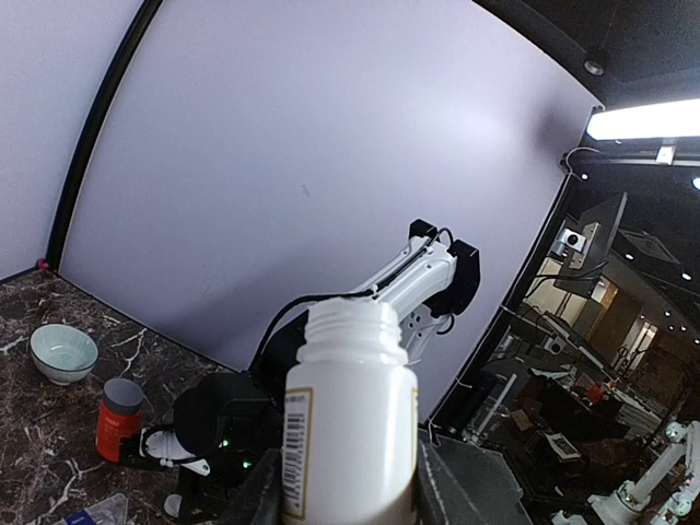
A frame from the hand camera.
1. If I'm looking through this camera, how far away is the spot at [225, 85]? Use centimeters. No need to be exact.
68 centimeters.
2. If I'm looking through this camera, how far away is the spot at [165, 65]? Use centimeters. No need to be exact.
66 centimeters.
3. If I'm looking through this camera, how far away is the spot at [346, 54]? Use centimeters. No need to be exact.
67 centimeters.
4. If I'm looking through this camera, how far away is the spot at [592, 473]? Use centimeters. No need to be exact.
239 centimeters.
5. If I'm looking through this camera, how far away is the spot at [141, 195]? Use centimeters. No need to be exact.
72 centimeters.
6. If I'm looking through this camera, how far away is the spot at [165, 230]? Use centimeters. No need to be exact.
74 centimeters.
